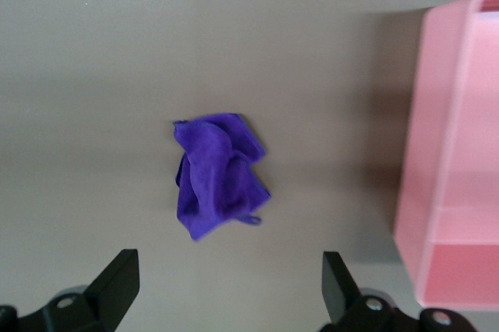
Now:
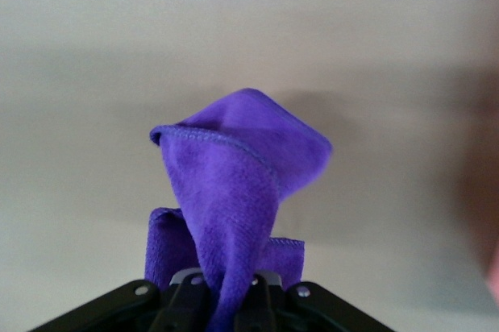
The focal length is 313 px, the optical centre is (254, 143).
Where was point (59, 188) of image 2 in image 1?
[77, 180]
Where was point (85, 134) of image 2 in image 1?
[101, 137]
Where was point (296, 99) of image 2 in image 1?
[253, 110]
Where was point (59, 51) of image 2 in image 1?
[85, 78]
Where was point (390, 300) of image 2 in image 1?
hidden
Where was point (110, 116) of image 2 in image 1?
[121, 124]
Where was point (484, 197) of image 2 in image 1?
[382, 174]
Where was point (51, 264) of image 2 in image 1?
[65, 245]
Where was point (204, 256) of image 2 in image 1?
on the gripper
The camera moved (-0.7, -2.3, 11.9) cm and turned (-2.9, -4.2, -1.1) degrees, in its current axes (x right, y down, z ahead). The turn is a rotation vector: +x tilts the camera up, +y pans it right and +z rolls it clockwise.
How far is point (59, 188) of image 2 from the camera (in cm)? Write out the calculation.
Match in image 1: (77, 180)
Lens distortion: small
Corrected for the turn = (77, 180) rotated by (2.9, 4.2, 1.1) degrees = (106, 160)
Disparity in x = 106 - 59 = 47 px
Pixels from centre = 106 - 254 = -148 px
Depth = (focal length * move right - pixels from centre * move ahead) / disparity = (313 * (-0.7) - (-148) * 11.9) / 47 = (-219.1 - (-1761.2)) / 47 = 1542.1 / 47 = 32.8 cm
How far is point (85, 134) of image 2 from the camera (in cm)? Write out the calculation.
Match in image 1: (101, 137)
Lens distortion: small
Corrected for the turn = (101, 137) rotated by (2.9, 4.2, 1.1) degrees = (128, 119)
Disparity in x = 128 - 85 = 43 px
Pixels from centre = 128 - 254 = -126 px
Depth = (focal length * move right - pixels from centre * move ahead) / disparity = (313 * (-0.7) - (-126) * 11.9) / 43 = (-219.1 - (-1499.4)) / 43 = 1280.3 / 43 = 29.8 cm
